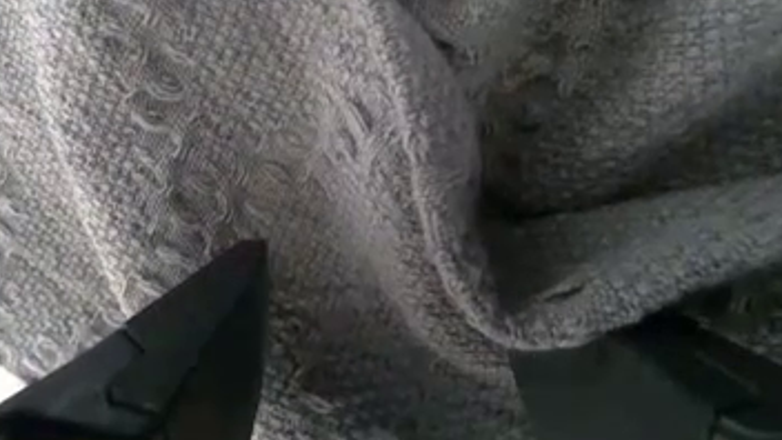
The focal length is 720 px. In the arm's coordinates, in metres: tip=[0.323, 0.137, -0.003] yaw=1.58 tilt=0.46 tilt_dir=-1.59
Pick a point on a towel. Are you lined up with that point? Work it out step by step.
Towel: at (489, 267)
Going straight down, the gripper lands at: (394, 276)
Error right in the picture: about 0.017 m
Error up in the picture: about 0.011 m
Picture right, in the arm's axes = (cos(yaw), sin(yaw)) = (cos(1.58), sin(1.58)) = (-0.009, 1.000)
Picture up, in the arm's axes = (-sin(yaw), cos(yaw)) = (-1.000, -0.009)
Move = error right * picture right + error up * picture up = 0.017 * (-0.009, 1.000) + 0.011 * (-1.000, -0.009) = (-0.011, 0.017) m
Target = tip + move = (0.323, 0.137) + (-0.011, 0.017) = (0.312, 0.154) m
Length of the move = sqrt((-0.011)^2 + 0.017^2) = 0.02025 m
Lined up (within 0.02 m)? 0.02025 >= 0.02, so no
